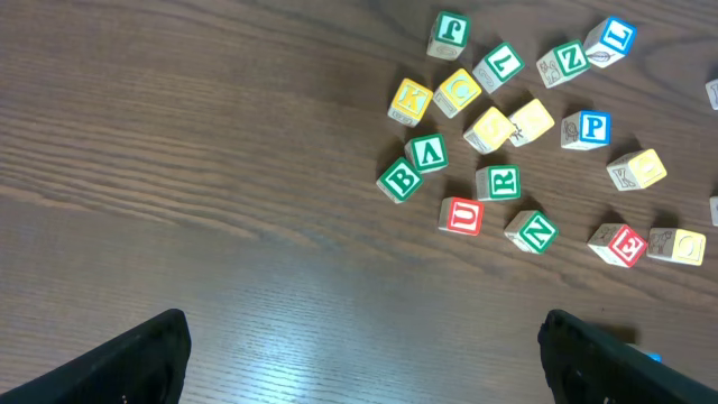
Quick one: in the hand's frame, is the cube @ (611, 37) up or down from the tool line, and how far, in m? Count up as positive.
+0.062
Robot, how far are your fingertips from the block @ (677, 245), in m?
0.385
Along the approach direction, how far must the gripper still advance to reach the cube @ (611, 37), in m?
0.310
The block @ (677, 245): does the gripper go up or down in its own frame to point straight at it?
down
